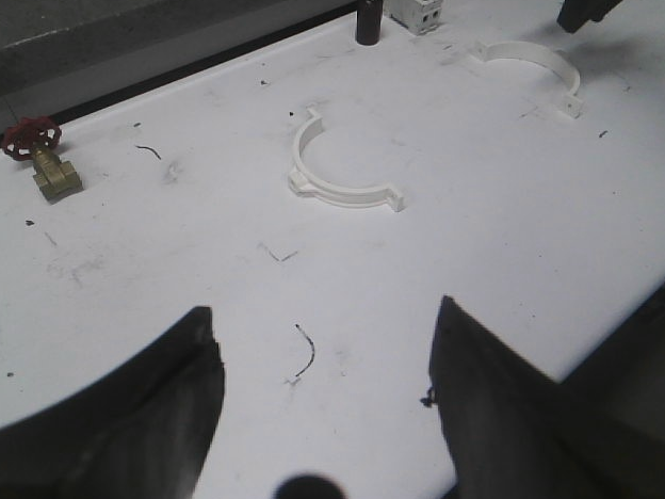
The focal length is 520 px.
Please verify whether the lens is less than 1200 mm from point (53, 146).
Yes
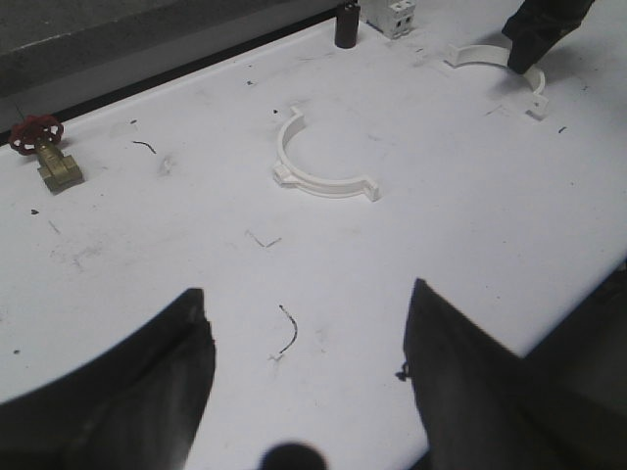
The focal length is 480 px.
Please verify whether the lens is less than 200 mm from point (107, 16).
No
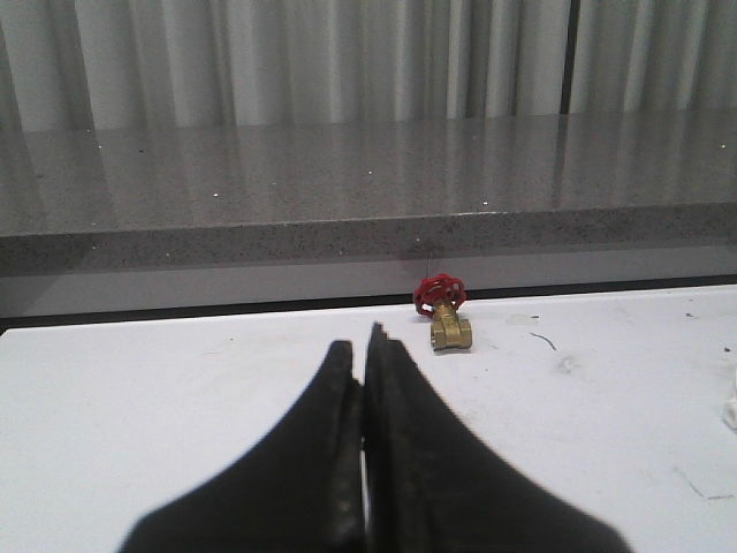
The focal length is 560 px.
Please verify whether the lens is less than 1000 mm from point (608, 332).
Yes
